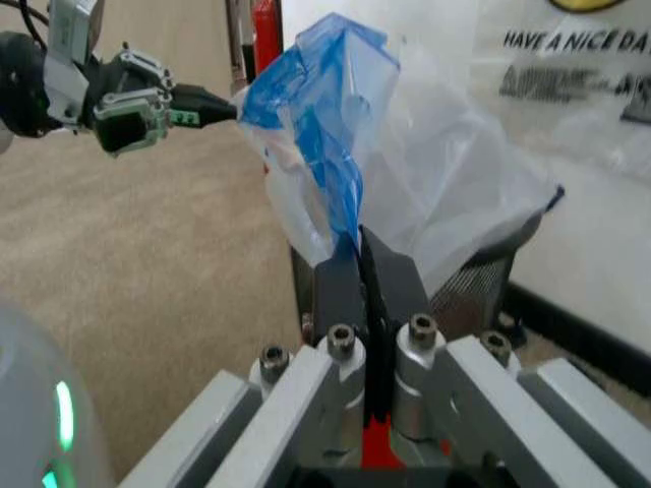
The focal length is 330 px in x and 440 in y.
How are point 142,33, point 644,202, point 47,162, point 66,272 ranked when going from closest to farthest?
point 644,202, point 66,272, point 47,162, point 142,33

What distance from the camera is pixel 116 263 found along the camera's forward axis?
76.6cm

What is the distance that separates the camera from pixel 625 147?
41.4 centimetres

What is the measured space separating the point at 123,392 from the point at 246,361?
0.181 metres

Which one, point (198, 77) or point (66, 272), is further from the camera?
point (198, 77)

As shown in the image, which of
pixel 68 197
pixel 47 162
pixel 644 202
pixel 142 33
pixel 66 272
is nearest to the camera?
pixel 644 202

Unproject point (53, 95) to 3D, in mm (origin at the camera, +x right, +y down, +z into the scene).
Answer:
(-229, -98, 279)

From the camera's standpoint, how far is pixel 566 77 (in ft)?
1.453

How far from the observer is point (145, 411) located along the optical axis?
0.464 meters

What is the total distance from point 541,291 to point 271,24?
91.1 centimetres

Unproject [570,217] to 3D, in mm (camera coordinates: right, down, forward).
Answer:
(370, -33, 483)

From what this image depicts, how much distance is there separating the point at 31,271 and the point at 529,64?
3.381 ft

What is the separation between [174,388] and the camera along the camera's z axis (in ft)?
1.610

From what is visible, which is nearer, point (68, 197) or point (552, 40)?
point (552, 40)

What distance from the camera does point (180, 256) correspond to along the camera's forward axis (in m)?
0.777

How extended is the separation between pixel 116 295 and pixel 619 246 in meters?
0.864

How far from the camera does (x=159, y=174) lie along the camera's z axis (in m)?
1.233

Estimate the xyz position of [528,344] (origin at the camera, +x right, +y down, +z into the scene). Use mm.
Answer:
(341, 120, 535)

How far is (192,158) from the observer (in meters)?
1.369

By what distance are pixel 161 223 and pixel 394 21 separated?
2.332 ft

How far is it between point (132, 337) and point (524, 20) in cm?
73.1

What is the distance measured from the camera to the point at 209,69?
6.801 feet

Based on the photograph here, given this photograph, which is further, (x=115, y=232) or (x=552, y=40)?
(x=115, y=232)
